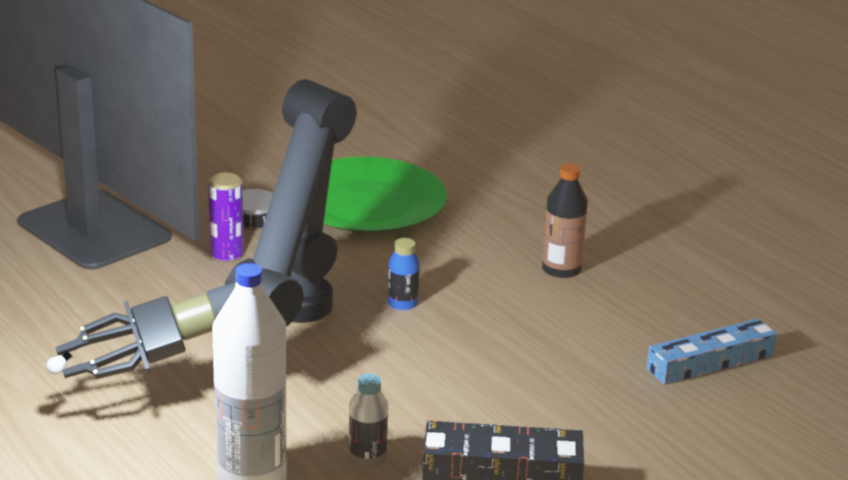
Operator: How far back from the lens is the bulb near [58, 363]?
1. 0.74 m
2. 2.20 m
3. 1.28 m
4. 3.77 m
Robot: 2. 2.20 m
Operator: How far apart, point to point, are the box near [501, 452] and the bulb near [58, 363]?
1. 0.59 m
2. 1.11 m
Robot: 1. 0.59 m
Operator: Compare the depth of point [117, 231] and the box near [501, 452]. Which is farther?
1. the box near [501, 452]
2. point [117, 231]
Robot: 2. point [117, 231]
